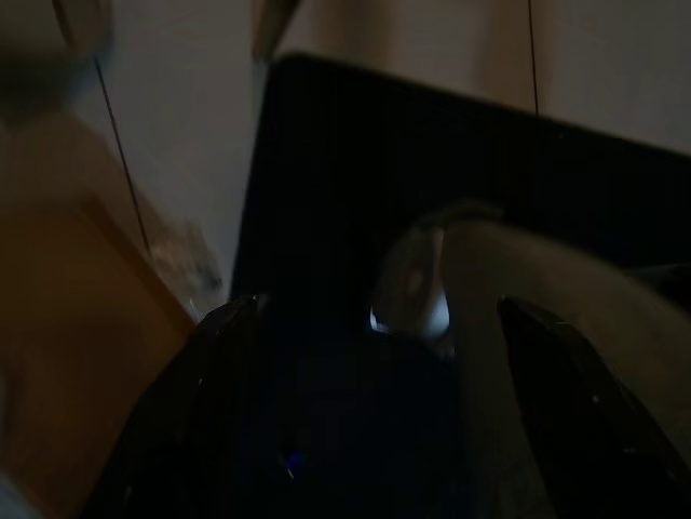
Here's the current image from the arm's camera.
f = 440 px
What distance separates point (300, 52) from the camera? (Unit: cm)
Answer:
62 cm
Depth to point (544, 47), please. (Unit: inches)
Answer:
27 in
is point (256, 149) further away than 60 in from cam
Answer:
No
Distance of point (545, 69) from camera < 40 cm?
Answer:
No
